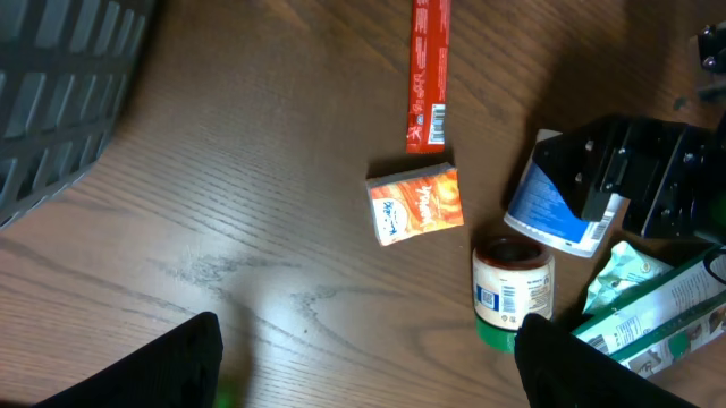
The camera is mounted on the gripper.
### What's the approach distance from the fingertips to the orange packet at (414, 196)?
~7.7in

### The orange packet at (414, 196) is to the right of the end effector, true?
yes

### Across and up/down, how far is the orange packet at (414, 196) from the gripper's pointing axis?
1.5in right; 2.0in down

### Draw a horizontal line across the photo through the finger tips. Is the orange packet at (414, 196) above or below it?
above

